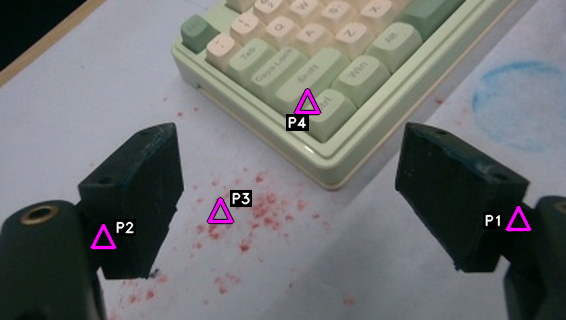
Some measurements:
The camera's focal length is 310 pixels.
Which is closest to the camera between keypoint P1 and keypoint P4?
keypoint P1

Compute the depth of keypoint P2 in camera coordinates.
72 millimetres

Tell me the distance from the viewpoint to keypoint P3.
163 millimetres

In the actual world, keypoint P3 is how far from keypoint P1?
126 millimetres

